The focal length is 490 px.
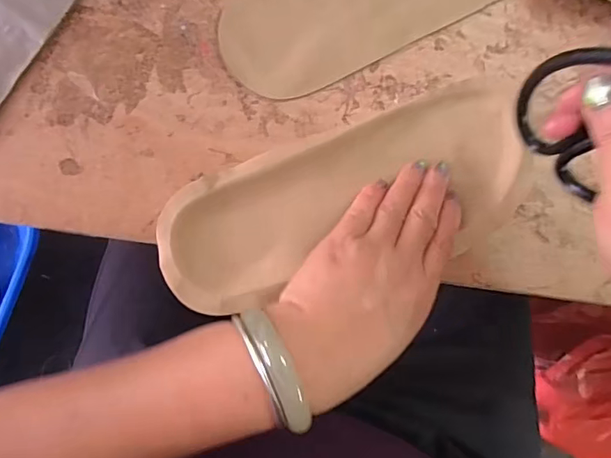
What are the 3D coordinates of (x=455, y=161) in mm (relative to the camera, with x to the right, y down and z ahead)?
(97, -45, 354)

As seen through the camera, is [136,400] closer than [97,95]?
Yes

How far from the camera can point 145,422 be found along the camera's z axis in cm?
23.8

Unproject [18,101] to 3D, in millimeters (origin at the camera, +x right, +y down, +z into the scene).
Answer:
(-205, -91, 321)

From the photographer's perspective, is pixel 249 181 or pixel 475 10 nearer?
pixel 249 181

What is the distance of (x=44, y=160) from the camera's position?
0.32 meters

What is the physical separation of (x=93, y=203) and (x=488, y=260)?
0.914 feet

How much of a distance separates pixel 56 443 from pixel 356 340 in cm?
16.4

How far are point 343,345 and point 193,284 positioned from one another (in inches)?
3.87

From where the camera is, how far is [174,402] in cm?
24.4

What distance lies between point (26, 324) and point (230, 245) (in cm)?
79.0

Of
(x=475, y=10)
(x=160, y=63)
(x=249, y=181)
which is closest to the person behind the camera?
(x=249, y=181)

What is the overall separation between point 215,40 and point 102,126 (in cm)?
10.4

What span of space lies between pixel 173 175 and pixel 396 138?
0.15 m

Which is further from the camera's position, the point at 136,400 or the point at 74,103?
the point at 74,103

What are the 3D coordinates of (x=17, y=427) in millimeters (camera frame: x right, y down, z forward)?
(-152, 105, 231)

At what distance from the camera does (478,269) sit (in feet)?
1.20

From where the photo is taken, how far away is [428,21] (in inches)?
15.27

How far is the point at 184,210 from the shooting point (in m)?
0.30

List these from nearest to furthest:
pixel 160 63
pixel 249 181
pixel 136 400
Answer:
1. pixel 136 400
2. pixel 249 181
3. pixel 160 63

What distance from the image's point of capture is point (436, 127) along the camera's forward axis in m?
0.36

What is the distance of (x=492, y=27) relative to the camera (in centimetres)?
39.8

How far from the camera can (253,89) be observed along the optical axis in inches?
13.92
